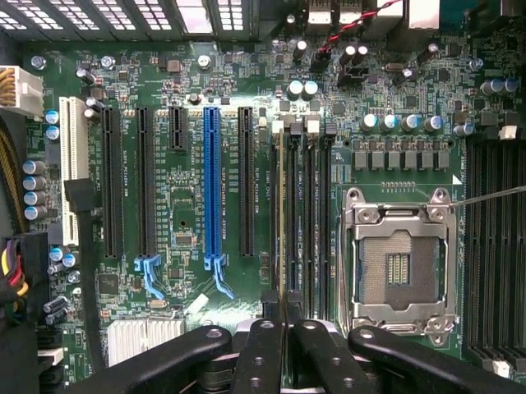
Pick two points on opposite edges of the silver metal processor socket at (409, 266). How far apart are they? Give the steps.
Actual size: about 7.7 cm
Endpoints: (338, 266), (456, 267)
Size in pixels = sqrt((456 - 338)^2 + (267 - 266)^2) = 118 px
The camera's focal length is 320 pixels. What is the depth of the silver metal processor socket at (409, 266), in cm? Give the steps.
Depth = focal length * actual size / size in pixels = 320 * 7.7 / 118 = 20.9 cm
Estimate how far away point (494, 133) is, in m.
0.186
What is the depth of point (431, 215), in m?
0.202
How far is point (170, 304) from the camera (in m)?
0.205
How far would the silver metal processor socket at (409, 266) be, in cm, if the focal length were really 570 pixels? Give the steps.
Depth = focal length * actual size / size in pixels = 570 * 7.7 / 118 = 37.2 cm
